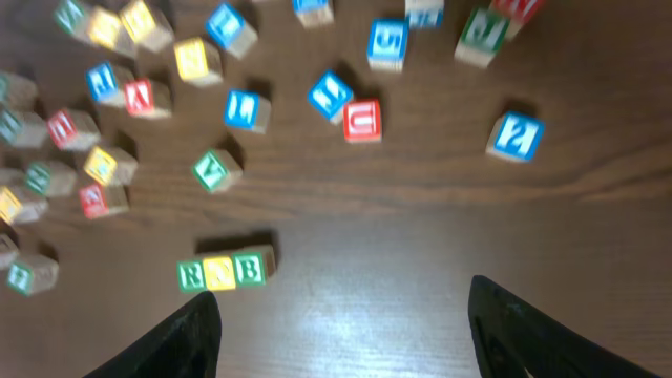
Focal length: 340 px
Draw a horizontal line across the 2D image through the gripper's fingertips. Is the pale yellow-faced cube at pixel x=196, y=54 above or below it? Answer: above
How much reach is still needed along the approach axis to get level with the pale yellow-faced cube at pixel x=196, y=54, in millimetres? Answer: 266 mm
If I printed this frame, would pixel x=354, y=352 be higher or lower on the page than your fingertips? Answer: lower
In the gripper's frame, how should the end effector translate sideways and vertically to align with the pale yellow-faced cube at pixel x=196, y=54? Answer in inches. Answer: left: 5.0 in, then up: 2.1 in
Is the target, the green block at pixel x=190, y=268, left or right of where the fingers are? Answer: left
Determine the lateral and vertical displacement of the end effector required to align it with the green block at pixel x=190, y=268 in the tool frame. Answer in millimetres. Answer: left: 138 mm, then down: 136 mm
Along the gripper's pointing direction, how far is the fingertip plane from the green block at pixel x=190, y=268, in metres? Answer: 0.193 m
